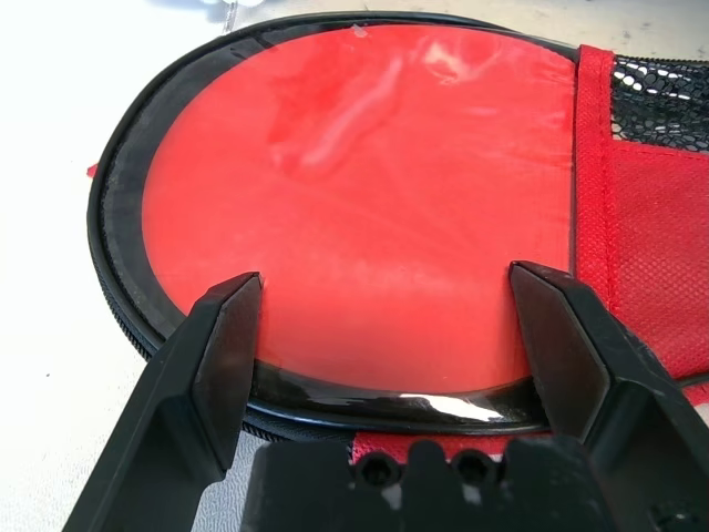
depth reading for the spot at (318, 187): 161 mm
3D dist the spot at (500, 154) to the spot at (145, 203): 131 mm
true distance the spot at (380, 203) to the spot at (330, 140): 36 mm
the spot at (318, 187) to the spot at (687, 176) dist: 126 mm
